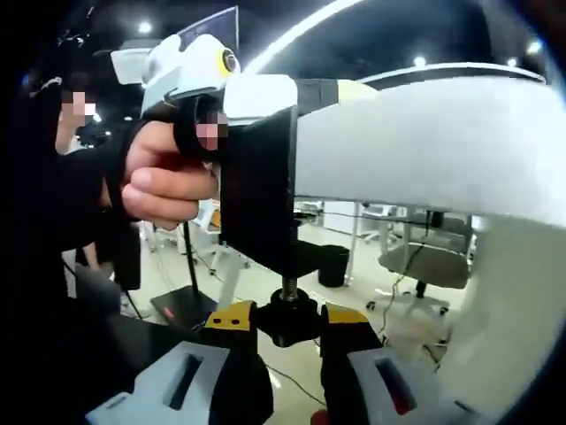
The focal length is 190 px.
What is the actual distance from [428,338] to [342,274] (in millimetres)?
858

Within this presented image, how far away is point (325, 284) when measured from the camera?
1412mm

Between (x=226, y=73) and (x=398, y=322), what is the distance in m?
1.19

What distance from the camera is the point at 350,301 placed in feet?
3.75

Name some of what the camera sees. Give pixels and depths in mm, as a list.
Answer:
- black fixture (258,190): 66 mm

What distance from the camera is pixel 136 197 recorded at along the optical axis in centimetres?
8.7

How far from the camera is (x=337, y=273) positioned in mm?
1384

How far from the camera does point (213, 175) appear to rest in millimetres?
121

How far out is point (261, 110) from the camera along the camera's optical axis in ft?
0.23

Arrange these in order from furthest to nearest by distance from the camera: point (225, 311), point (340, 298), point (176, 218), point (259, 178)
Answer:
1. point (340, 298)
2. point (176, 218)
3. point (225, 311)
4. point (259, 178)

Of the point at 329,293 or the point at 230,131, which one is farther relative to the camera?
the point at 329,293

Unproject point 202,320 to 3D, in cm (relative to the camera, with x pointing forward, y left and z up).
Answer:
(75.4, 44.7, -54.3)

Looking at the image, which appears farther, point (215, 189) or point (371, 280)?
point (371, 280)

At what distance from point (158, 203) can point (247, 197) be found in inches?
2.77

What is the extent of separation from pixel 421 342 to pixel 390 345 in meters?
0.19

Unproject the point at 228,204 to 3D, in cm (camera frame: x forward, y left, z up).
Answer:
(8.4, 2.9, 0.4)

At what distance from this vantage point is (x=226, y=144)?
84mm

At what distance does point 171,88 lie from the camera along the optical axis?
0.08 metres
